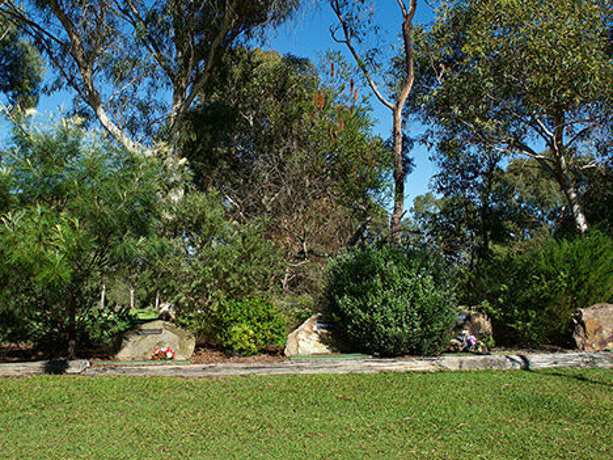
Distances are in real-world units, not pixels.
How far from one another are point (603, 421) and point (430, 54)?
34.9ft

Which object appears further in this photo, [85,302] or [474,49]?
[474,49]

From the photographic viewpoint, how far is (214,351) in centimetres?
866

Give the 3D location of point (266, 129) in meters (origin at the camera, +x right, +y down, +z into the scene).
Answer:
(-1.33, -3.32, 17.73)

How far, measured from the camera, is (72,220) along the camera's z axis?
6051 mm

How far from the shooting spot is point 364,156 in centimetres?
1511

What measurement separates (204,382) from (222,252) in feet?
8.00

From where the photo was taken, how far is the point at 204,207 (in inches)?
349

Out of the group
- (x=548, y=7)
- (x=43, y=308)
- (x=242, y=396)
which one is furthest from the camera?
(x=548, y=7)

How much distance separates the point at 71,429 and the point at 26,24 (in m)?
12.7

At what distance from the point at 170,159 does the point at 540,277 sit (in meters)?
6.35

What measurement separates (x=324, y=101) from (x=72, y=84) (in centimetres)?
727

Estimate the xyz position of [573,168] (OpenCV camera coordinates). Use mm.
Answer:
(6727, -1562, 14414)

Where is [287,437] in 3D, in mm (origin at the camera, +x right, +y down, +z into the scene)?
(-165, 1736, 4525)

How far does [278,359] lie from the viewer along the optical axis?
794 cm

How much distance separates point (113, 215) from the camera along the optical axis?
6.25 m

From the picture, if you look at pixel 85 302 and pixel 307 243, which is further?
pixel 307 243

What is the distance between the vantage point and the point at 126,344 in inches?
320

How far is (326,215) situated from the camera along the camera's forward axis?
16008 millimetres

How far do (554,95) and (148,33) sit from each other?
9682 mm

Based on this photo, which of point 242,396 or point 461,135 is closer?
point 242,396

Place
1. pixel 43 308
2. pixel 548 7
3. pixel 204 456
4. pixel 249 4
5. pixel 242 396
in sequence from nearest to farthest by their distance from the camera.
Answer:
1. pixel 204 456
2. pixel 242 396
3. pixel 43 308
4. pixel 548 7
5. pixel 249 4

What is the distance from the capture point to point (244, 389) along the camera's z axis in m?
6.31
